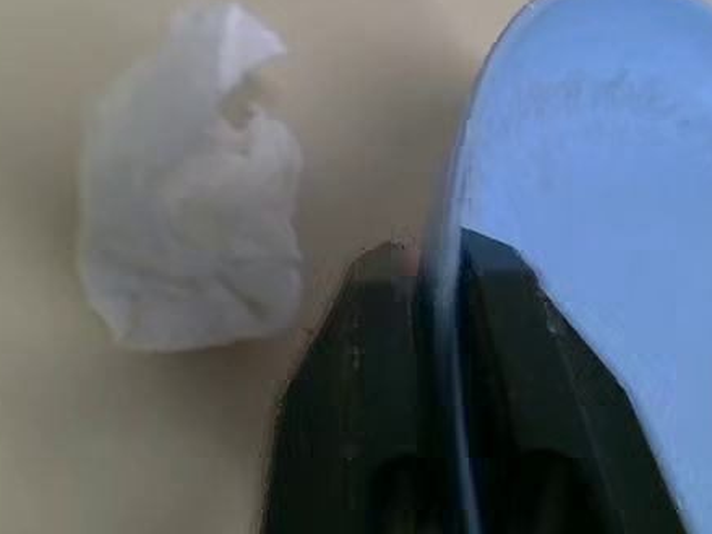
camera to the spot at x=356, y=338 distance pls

Its depth is about 6.8 centimeters.

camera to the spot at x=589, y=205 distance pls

Its depth is about 14.7 centimeters.

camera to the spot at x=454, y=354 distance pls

Its depth is about 7.3 centimeters.

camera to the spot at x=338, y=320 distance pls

Its depth is about 7.1 centimeters.

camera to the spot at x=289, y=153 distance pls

Its depth is about 17.8 centimeters.

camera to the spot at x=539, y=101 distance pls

Its depth is about 14.1 centimeters.

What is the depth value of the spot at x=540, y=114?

Its depth is about 14.2 centimeters.

